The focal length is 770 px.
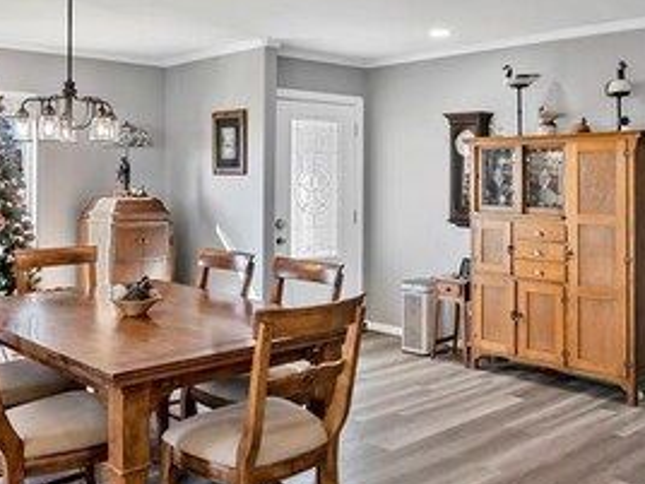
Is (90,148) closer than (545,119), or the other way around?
(545,119)

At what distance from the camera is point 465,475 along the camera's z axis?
146 inches

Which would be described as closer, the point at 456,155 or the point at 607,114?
the point at 607,114

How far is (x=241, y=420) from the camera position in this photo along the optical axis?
9.75ft

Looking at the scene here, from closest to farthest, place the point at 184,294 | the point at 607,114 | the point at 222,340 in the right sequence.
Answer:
the point at 222,340 → the point at 184,294 → the point at 607,114

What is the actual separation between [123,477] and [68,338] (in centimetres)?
67

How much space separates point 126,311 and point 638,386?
319 centimetres

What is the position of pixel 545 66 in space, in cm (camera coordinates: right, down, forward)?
(164, -129, 549)

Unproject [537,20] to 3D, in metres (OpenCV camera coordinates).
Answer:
(1.43, -1.47, 4.93)

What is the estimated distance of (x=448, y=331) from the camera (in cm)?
624

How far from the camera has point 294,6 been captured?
4.56 m

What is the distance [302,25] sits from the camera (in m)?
5.13

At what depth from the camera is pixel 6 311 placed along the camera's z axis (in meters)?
3.76

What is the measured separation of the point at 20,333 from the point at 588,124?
12.5 ft

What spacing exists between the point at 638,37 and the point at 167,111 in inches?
156

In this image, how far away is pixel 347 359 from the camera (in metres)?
2.91

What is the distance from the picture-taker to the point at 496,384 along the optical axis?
5.26 meters

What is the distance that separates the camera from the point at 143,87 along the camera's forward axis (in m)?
6.74

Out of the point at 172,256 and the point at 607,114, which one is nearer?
the point at 607,114

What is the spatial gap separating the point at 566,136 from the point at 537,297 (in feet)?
3.65

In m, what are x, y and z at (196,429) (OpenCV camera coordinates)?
(-0.46, 0.68, 2.94)

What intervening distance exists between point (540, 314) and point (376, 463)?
1907 millimetres

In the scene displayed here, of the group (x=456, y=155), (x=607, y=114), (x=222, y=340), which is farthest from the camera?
(x=456, y=155)
